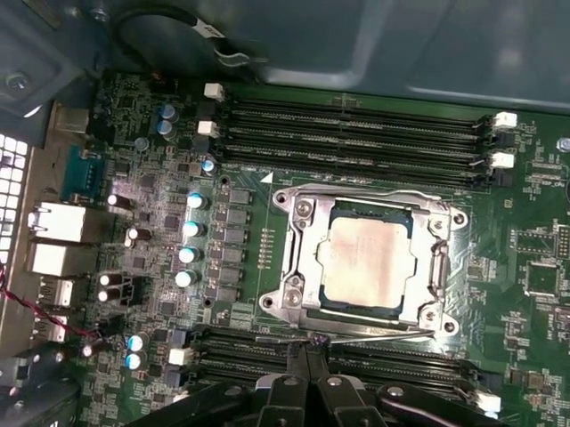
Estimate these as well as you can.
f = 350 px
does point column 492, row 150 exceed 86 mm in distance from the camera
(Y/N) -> Y
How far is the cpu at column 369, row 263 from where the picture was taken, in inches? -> 7.1 in, roughly.
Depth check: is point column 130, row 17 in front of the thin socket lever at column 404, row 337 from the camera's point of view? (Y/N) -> Y
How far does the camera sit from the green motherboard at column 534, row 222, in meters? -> Its depth is about 0.186 m.
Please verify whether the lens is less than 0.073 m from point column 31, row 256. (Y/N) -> N
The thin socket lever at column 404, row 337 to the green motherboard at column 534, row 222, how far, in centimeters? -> They're about 9.3 cm apart.
